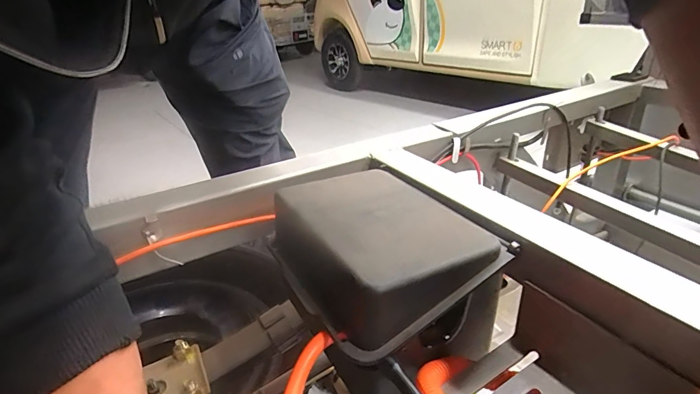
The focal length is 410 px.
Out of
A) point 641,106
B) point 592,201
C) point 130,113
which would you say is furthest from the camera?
point 641,106

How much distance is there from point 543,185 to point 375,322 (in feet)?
1.116

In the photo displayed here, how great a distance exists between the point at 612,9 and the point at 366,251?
757 millimetres

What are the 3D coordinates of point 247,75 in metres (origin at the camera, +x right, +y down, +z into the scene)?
(-0.155, -0.183, 0.619)

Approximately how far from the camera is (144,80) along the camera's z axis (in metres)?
0.646

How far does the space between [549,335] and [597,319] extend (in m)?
0.042

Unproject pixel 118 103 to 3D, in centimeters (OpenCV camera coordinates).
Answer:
(-36.1, -14.6, 64.2)

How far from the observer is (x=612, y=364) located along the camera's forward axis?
0.250m

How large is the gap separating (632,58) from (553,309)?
1691 millimetres

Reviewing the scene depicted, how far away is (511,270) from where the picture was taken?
0.302 metres

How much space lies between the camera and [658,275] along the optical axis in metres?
0.253

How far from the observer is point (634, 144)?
23.55 inches

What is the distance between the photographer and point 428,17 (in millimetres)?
2680

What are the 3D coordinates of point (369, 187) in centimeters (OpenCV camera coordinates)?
(1.8, -0.8, 38.4)

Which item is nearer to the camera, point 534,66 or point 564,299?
point 564,299

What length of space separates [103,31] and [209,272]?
29.8 centimetres

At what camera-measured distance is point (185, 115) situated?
2.259ft

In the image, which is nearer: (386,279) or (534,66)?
(386,279)

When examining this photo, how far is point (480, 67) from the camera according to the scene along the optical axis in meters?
2.414

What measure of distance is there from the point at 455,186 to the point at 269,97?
365mm

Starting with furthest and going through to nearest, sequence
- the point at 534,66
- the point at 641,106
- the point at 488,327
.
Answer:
the point at 534,66 → the point at 641,106 → the point at 488,327

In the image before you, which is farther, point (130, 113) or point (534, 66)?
point (534, 66)

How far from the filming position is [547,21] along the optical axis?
2.067 m
